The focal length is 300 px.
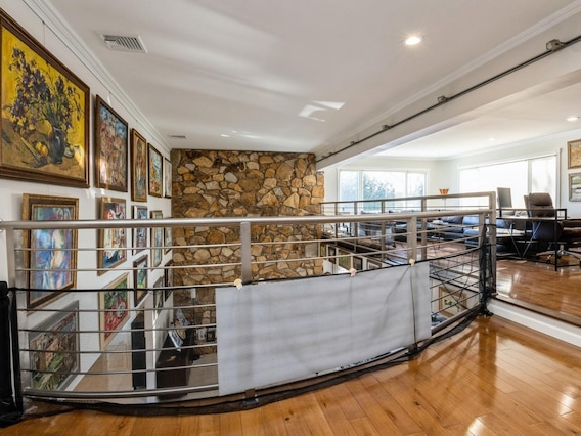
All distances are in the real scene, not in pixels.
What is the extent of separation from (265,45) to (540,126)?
5538 mm

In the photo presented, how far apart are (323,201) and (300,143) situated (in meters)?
1.92

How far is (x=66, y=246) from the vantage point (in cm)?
210

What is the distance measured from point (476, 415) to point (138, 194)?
375cm

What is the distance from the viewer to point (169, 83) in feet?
9.96

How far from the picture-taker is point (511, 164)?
6.94 m

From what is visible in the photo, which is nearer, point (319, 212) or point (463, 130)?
point (463, 130)

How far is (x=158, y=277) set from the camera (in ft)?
16.2

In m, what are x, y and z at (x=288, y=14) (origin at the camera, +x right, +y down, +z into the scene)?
(-0.01, -1.31, 1.96)

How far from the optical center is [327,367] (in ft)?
5.50

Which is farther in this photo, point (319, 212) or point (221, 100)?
point (319, 212)

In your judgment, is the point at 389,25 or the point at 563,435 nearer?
the point at 563,435

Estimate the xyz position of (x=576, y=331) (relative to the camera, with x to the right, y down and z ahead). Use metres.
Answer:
(2.01, 0.80, 2.09)

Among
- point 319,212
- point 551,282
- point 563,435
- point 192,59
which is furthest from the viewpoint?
point 319,212

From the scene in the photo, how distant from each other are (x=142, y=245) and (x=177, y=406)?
111 inches

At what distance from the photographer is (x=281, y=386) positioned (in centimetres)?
169

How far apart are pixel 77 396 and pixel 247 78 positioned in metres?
2.66

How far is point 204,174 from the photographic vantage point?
6524 millimetres

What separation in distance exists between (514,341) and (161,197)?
492cm

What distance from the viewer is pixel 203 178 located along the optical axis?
6517mm

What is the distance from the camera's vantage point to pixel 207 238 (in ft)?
21.4

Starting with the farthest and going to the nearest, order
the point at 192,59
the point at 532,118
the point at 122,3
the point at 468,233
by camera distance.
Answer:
the point at 468,233, the point at 532,118, the point at 192,59, the point at 122,3

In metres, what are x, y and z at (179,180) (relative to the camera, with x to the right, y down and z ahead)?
(-2.30, -0.78, 6.41)
